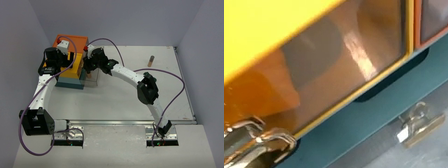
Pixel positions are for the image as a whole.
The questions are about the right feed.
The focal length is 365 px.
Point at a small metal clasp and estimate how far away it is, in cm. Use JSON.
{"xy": [419, 125], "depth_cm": 27.1}
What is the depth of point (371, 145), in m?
0.28
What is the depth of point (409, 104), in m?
0.24
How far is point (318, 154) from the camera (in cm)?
24.5
